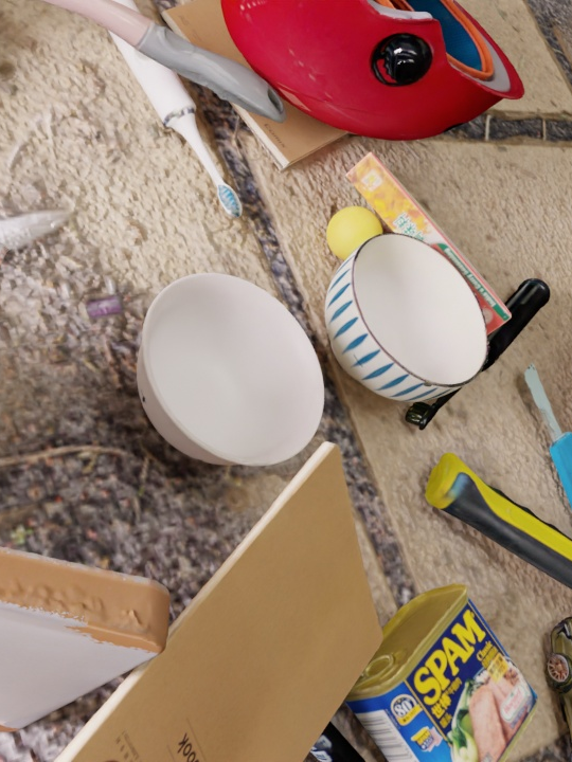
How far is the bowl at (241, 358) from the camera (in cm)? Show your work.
Edges: (230, 275), (230, 465)
True span: about 11.0 cm
Apparent span = 465 - 275 = 190 px
Focal length: about 970 px
Distance from the camera = focal length * true span / apparent span = 970 * 11.0 / 190 = 56.2 cm
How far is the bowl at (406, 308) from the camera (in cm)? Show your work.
Edges: (408, 235), (408, 403)
True span: about 11.4 cm
Apparent span = 403 - 235 = 168 px
Distance from the camera = focal length * true span / apparent span = 970 * 11.4 / 168 = 65.8 cm
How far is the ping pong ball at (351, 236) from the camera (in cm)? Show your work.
Edges: (329, 248), (376, 214)
True span: about 4.2 cm
Apparent span = sqrt((376 - 329)^2 + (248 - 214)^2) = 58 px
Distance from the camera = focal length * true span / apparent span = 970 * 4.2 / 58 = 70.2 cm
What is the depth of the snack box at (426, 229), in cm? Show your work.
Edges: (356, 163), (500, 325)
True span: about 16.2 cm
Apparent span = sqrt((500 - 356)^2 + (325 - 163)^2) = 217 px
Distance from the camera = focal length * true span / apparent span = 970 * 16.2 / 217 = 72.4 cm
